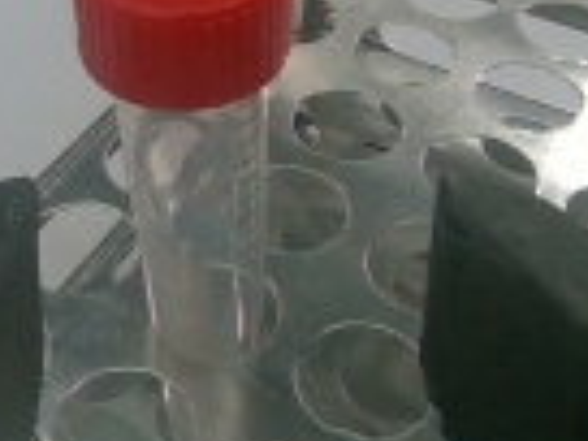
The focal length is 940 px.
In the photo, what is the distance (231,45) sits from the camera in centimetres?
8.5

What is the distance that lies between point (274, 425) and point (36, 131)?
0.16m

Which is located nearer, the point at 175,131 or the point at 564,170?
the point at 175,131

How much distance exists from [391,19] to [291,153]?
44 millimetres

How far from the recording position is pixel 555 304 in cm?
8.2

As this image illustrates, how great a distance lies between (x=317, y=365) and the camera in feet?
0.43

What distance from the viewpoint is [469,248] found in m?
0.10

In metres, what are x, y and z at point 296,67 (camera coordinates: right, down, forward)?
(0.000, -0.028, 0.176)

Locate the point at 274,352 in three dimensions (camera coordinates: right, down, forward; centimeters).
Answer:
(-0.3, 1.8, 13.1)

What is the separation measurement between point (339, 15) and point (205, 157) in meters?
0.10

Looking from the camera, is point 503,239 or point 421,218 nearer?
point 503,239

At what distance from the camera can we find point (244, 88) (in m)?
0.09

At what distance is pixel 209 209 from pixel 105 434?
0.118 feet

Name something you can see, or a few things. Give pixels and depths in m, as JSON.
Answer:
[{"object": "metal rack", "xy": [525, 88], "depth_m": 0.176}, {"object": "red-capped tube", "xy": [183, 114], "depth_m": 0.090}]

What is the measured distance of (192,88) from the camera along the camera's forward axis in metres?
0.09

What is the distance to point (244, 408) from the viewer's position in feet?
0.41

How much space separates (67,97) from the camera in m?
0.27
